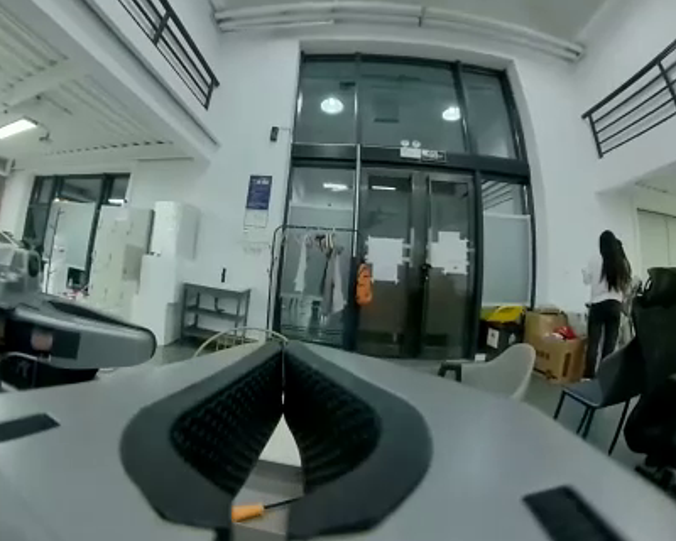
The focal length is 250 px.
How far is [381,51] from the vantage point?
3103 mm

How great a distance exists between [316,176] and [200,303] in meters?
2.176

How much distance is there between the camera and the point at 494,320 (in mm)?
3133

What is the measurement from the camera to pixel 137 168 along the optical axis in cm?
277.7

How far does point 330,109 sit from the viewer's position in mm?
3199

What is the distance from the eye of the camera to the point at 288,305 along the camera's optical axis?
3.157m

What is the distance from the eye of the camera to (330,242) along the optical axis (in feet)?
8.915

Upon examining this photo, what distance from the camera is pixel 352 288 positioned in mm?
3176

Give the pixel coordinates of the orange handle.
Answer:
(250, 511)

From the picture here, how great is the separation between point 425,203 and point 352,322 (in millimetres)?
1734

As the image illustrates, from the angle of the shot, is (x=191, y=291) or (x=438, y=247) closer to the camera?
(x=191, y=291)

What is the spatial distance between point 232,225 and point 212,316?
3.667ft

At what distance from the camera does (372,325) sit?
10.551 feet

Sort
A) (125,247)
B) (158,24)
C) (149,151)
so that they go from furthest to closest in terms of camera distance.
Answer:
(149,151)
(125,247)
(158,24)

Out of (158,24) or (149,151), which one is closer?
(158,24)

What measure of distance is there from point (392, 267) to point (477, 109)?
2795 millimetres

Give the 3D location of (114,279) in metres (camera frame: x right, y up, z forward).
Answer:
(-2.631, -0.225, 2.376)

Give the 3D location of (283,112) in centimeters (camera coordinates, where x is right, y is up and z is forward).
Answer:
(-66.4, 204.9, 286.8)
